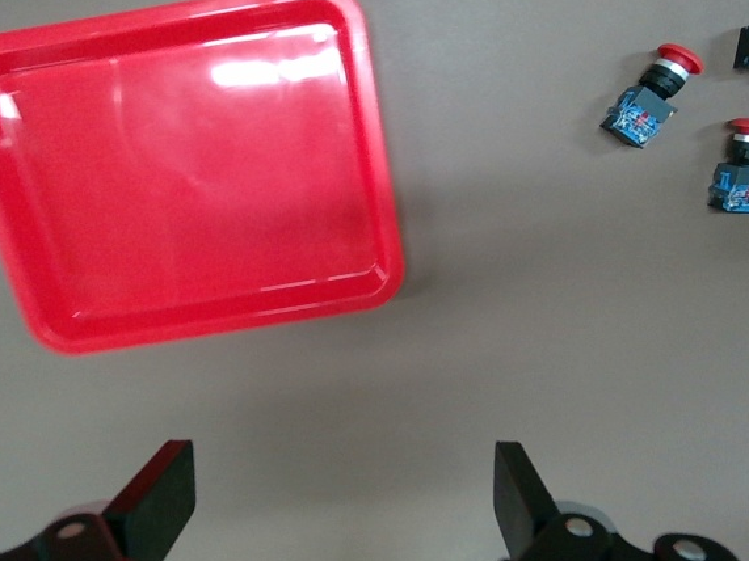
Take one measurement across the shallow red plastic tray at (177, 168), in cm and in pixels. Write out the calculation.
Actual size ≈ 25.9 cm
Opposite edges: (148, 9), (200, 333)
Size in the image = sqrt((200 - 148)^2 + (333 - 9)^2) = 328 px
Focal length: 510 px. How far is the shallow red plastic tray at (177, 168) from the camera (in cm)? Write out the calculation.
Distance = focal length * actual size / size in the image = 510 * 25.9 / 328 = 40.3 cm
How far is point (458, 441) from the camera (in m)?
0.51
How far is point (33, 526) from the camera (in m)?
0.53
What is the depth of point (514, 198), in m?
0.45
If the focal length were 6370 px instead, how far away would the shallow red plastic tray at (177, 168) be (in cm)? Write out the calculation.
Distance = focal length * actual size / size in the image = 6370 * 25.9 / 328 = 503.0 cm
